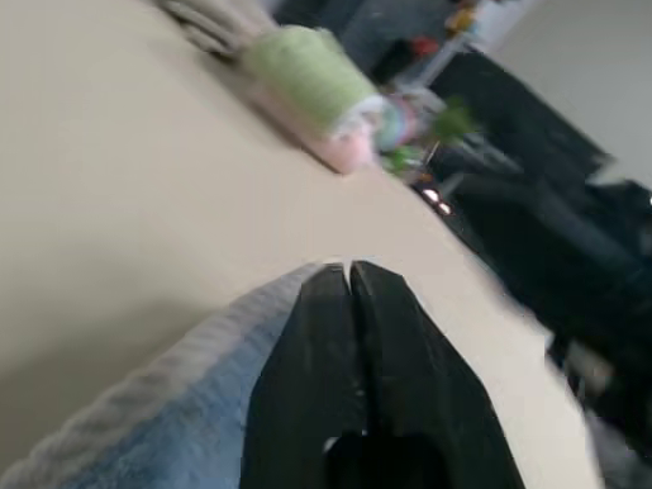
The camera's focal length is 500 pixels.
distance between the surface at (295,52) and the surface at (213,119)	12.9 cm.
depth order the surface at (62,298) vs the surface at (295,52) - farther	The surface at (295,52).
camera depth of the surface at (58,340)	15.2 cm.
